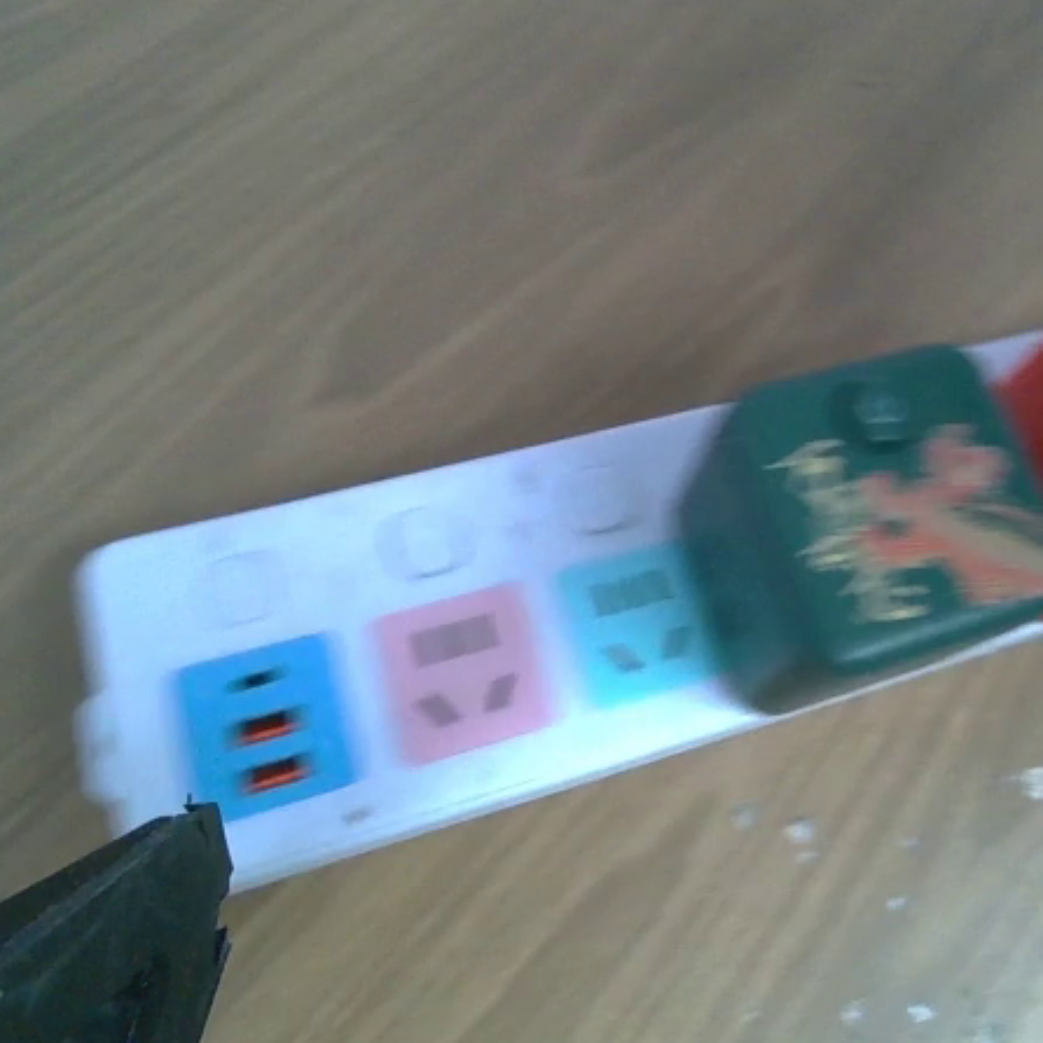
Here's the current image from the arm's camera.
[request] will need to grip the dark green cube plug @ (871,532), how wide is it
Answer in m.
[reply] Best guess: 0.073 m.
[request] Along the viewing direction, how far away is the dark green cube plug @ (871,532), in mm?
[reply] Close to 161 mm.
